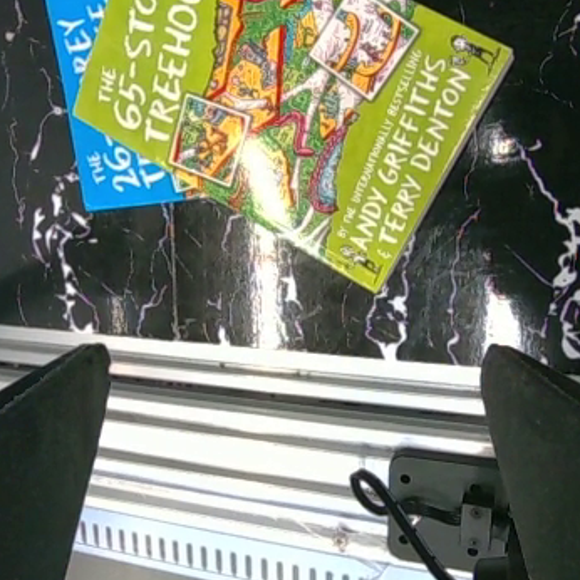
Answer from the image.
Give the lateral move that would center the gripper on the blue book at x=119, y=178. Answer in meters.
Left: 0.104 m.
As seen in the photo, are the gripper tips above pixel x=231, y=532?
Yes.
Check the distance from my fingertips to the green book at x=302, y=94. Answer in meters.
0.202 m.
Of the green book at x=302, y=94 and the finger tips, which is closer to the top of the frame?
The green book at x=302, y=94.
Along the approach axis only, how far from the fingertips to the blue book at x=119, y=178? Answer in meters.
0.213 m.
